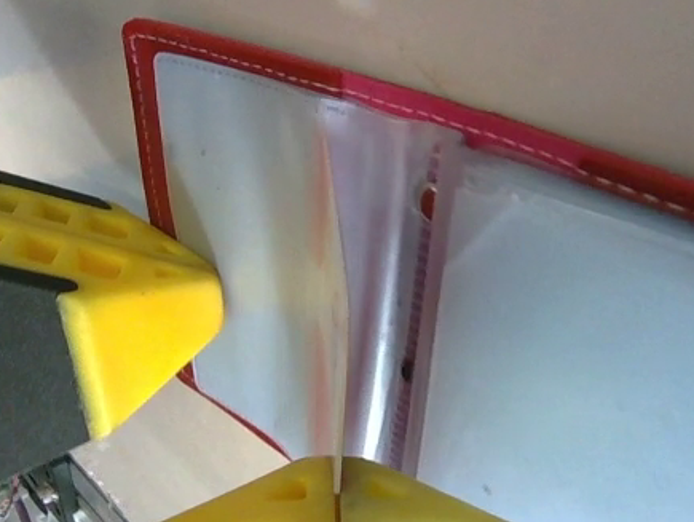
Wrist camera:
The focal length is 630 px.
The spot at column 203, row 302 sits 14.3 cm from the camera.
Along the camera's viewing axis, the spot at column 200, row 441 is 20.6 cm out.
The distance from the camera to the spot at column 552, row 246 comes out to 8.5 cm.
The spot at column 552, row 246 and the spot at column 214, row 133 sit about 7.4 cm from each other.
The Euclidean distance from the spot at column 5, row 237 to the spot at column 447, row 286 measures 9.1 cm.
